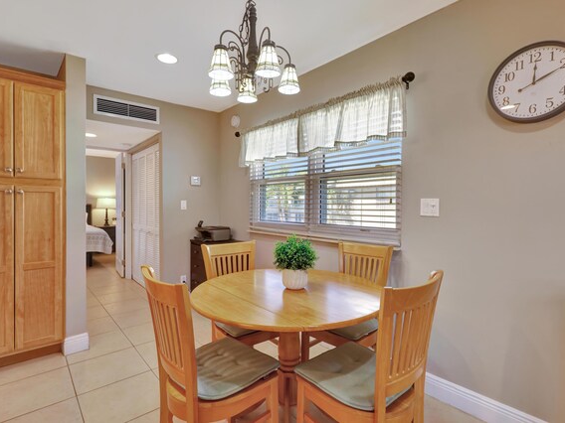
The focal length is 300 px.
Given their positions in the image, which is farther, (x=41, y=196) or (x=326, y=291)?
(x=41, y=196)

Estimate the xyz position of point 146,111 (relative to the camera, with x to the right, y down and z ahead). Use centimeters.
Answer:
(-158, -116, 343)

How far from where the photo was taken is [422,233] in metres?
2.01

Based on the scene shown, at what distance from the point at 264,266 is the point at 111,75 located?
2.47 metres

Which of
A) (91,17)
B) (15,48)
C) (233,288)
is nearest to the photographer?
(233,288)

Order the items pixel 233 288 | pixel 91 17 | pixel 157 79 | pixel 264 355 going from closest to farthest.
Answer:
pixel 264 355
pixel 233 288
pixel 91 17
pixel 157 79

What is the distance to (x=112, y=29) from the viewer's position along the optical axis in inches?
84.2

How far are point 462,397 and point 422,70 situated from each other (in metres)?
2.10

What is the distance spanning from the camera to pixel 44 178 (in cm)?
232

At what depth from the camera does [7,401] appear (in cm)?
185

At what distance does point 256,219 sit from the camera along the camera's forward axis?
3.47 m

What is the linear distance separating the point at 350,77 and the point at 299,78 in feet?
2.01

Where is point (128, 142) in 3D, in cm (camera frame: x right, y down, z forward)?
(-214, -96, 410)

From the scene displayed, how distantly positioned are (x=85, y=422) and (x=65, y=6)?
2.55 meters

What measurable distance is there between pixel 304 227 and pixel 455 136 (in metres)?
1.50

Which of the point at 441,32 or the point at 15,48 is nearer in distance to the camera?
the point at 441,32

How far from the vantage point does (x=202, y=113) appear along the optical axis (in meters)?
3.89

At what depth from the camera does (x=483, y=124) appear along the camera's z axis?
1.73 meters

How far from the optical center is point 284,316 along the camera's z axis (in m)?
1.28

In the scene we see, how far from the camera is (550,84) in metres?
1.49

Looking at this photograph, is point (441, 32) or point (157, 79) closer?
point (441, 32)

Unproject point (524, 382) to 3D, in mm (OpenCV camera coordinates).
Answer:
(1293, 916, 1588)

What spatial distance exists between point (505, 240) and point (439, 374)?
38.3 inches
